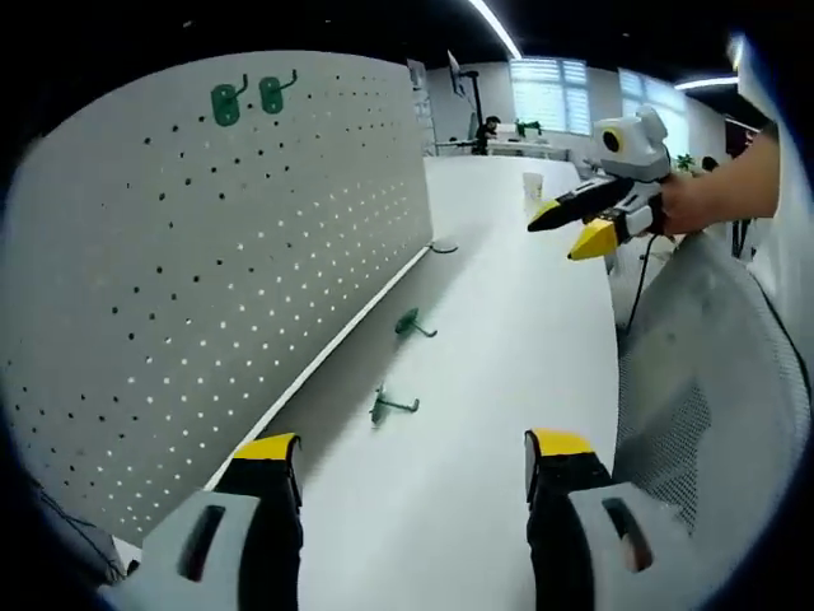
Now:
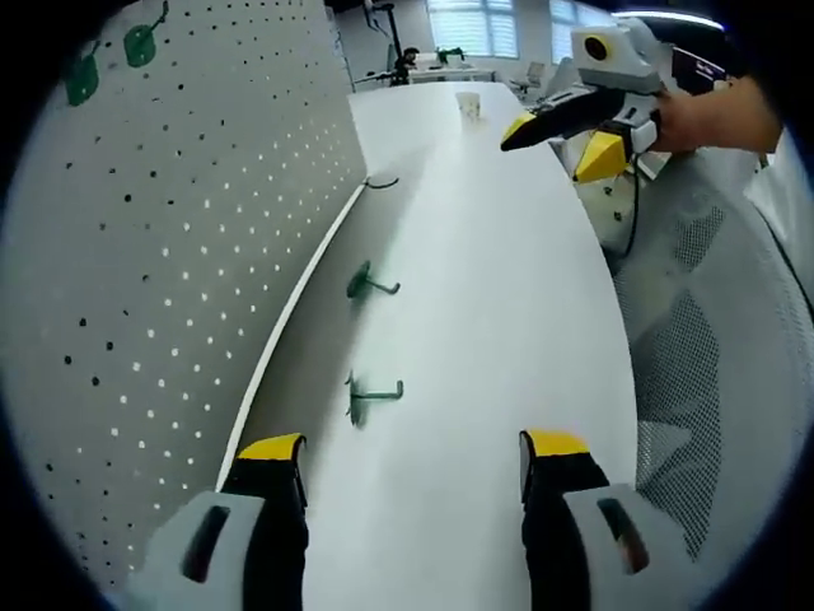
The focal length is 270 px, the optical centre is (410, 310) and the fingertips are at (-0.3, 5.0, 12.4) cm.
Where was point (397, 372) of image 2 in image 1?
[418, 393]
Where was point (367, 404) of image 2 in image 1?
[387, 410]
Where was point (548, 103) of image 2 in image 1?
[572, 192]
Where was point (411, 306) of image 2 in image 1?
[442, 348]
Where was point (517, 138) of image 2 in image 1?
[542, 221]
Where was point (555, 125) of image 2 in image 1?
[578, 210]
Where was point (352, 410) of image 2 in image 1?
[375, 411]
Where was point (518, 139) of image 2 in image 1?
[543, 222]
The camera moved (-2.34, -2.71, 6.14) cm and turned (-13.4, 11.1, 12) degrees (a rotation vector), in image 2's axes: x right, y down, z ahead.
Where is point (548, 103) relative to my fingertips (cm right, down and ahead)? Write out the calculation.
In image 1: (572, 192)
Lens distortion: too large to triangulate
Depth: about 16.2 cm
Right of the camera: about 12.2 cm
Down from the camera: about -18.3 cm
Offset = (right, down, depth) - fingertips = (12.2, -18.3, 16.2) - (-0.3, 5.0, 12.4) = (12.5, -23.3, 3.8) cm
Would the fingertips close on that exact spot? no
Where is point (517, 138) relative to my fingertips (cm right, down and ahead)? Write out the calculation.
In image 1: (542, 221)
Lens distortion: too large to triangulate
Depth: about 18.0 cm
Right of the camera: about 8.9 cm
Down from the camera: about -14.5 cm
Offset = (right, down, depth) - fingertips = (8.9, -14.5, 18.0) - (-0.3, 5.0, 12.4) = (9.2, -19.5, 5.6) cm
Would the fingertips close on that exact spot? no
